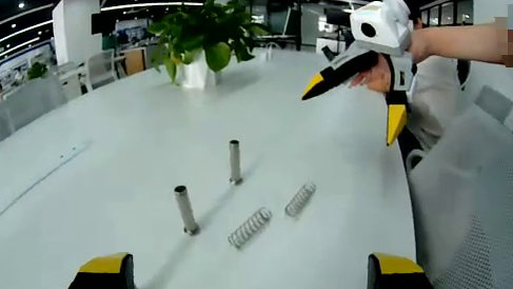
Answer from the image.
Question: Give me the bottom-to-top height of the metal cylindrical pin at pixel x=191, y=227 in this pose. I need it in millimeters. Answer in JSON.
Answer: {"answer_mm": 57}

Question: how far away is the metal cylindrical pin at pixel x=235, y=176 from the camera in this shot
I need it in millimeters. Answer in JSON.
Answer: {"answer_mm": 281}

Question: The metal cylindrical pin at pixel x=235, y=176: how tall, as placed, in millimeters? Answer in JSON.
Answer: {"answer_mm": 55}

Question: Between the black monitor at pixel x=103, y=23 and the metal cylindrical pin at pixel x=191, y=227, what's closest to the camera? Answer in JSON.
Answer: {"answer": "metal cylindrical pin"}

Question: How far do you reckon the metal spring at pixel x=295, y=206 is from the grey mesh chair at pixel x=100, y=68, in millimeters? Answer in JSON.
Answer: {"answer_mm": 3318}

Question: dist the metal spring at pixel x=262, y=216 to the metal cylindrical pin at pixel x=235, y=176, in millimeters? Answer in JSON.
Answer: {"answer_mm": 68}

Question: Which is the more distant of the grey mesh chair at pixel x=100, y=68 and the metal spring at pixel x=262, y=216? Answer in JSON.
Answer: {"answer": "grey mesh chair"}

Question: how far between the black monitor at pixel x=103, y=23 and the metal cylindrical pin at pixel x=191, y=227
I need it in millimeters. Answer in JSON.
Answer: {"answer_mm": 4169}

